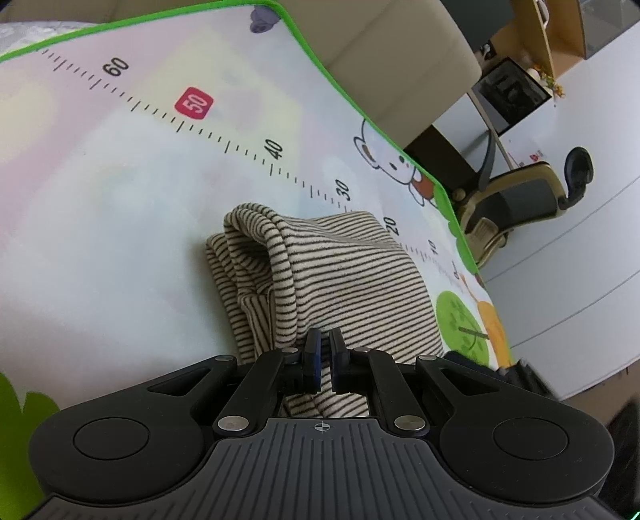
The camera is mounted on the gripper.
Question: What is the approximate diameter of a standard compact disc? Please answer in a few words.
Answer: About 12 centimetres

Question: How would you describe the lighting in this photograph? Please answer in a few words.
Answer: Bright and fairly even

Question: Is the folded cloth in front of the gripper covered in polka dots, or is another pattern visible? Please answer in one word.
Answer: Stripes

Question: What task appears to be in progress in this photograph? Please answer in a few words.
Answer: Folding or handling a cloth

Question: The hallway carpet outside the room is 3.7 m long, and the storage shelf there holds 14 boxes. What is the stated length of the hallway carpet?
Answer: The hallway carpet is stated to be 3.7 m long.

Question: Depth estimate for the office chair near (520, 200), please. Answer in cm.
Answer: approx. 103 cm

